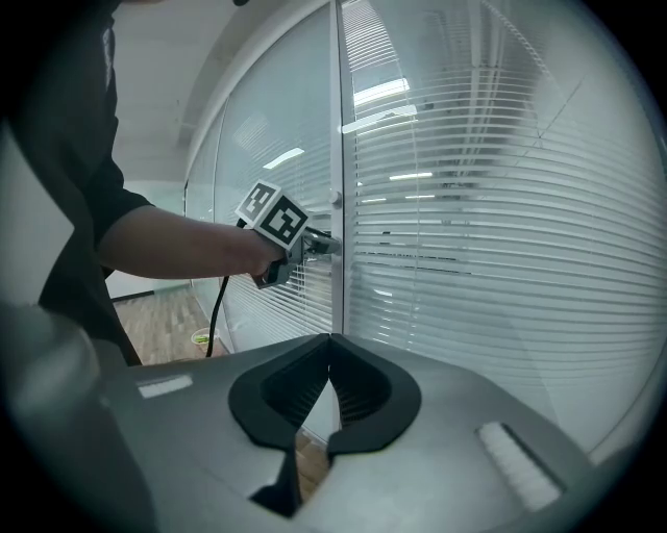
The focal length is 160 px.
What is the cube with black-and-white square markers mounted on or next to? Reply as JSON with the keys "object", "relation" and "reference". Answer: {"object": "marker cube", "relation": "next to", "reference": "person's hand"}
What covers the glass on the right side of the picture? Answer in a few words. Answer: Horizontal window blinds
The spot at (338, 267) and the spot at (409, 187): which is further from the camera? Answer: spot at (338, 267)
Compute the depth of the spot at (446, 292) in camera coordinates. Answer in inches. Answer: 10.2
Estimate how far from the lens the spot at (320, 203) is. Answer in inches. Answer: 14.7
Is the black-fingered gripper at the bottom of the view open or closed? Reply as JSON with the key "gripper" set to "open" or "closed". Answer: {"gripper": "closed"}
